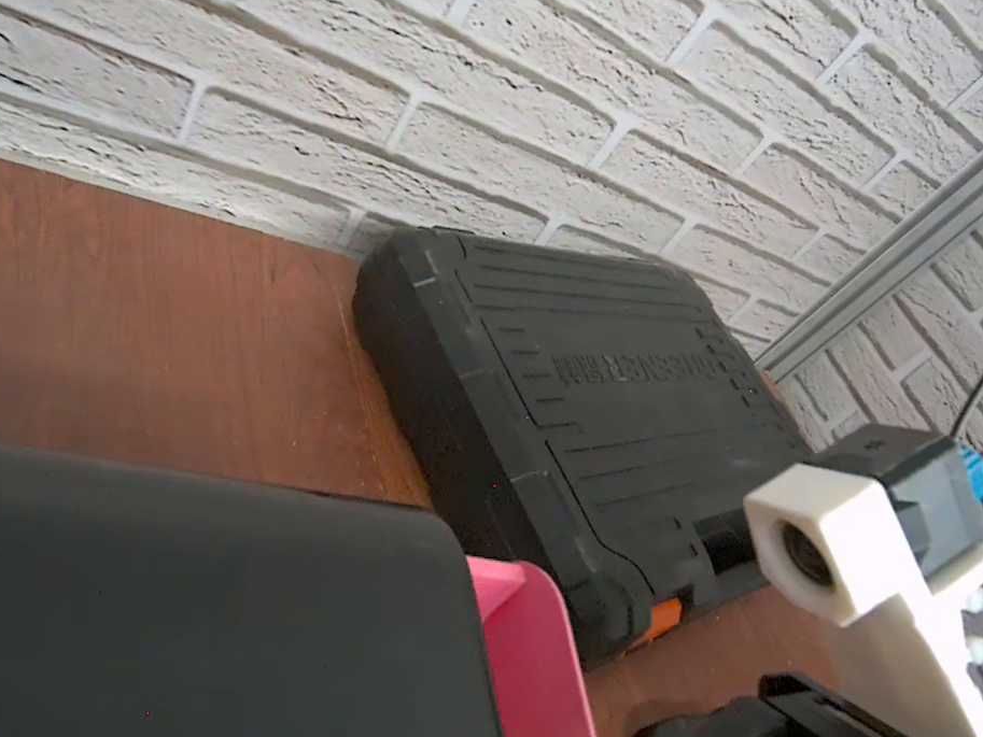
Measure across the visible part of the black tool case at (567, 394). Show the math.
True size ≈ 26.9 cm
Edge pixels: (459, 232), (708, 607)
Size in the image = √((708 - 459)² + (607 - 232)²) = 450 px
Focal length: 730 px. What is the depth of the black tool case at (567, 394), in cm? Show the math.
Distance from the camera = focal length · true size / size in the image = 730 · 26.9 / 450 = 43.6 cm
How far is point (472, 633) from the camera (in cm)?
17.9
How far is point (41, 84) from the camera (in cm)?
42.2
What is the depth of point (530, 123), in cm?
53.9
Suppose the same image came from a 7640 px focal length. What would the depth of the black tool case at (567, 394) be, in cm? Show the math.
Distance from the camera = focal length · true size / size in the image = 7640 · 26.9 / 450 = 456.7 cm
